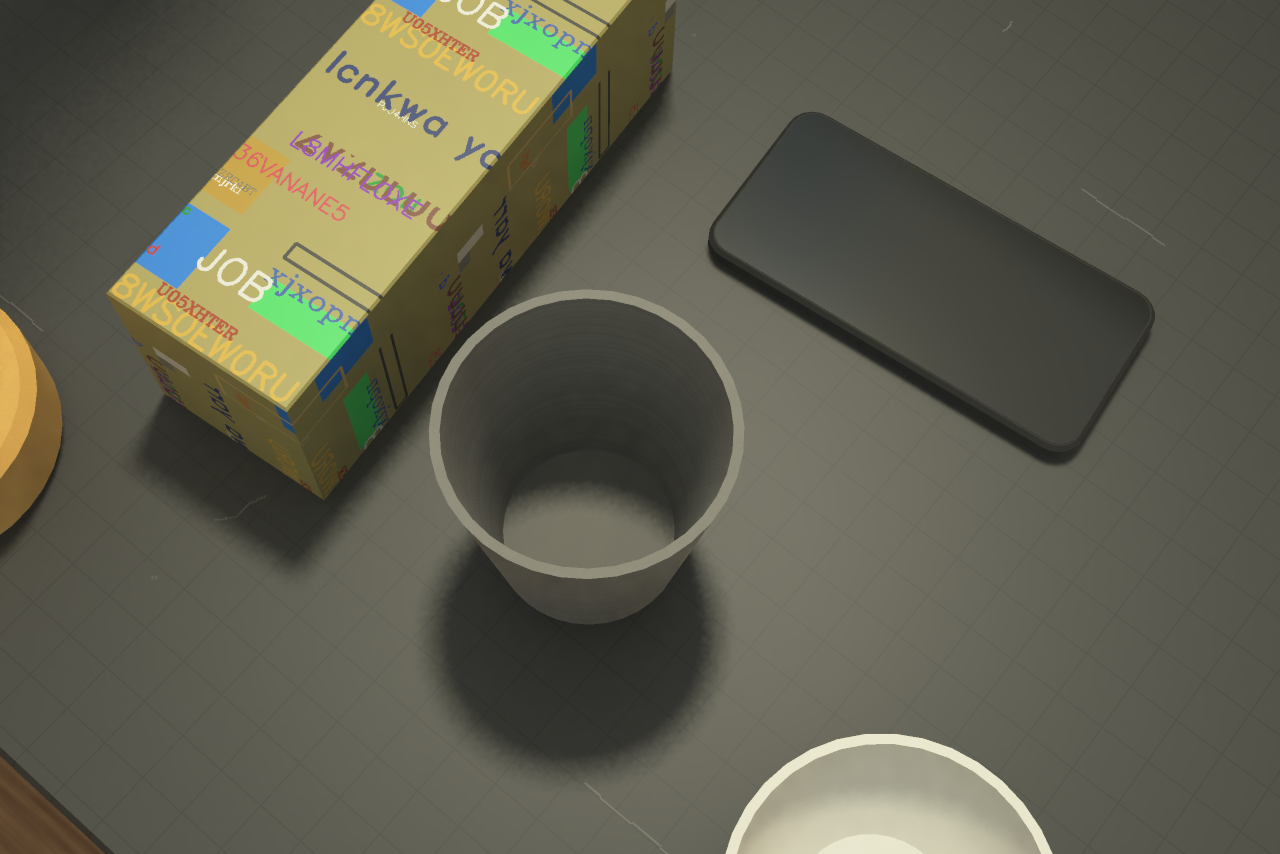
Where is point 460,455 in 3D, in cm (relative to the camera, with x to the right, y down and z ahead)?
(-5.2, 0.8, 48.5)

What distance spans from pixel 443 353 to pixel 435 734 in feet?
0.430

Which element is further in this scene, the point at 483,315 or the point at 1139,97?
the point at 1139,97

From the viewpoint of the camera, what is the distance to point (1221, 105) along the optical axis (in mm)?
615

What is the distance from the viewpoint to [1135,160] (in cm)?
60.4

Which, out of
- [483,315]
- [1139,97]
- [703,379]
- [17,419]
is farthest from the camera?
[1139,97]

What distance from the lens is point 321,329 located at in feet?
1.606

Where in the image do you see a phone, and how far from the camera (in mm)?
[933, 282], 573 mm

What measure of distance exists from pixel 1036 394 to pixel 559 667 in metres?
0.183

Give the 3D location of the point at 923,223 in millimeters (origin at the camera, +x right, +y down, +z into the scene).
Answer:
(99, -71, 582)

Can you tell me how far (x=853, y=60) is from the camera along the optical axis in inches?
24.38

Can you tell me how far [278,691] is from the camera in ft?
1.705

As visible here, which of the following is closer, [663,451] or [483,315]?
[663,451]

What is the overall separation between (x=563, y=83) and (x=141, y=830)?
10.38 inches

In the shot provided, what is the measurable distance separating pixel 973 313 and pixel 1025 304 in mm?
19

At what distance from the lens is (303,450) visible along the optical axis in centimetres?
50.6

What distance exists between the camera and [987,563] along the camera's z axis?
1.776ft

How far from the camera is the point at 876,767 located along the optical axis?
0.491m
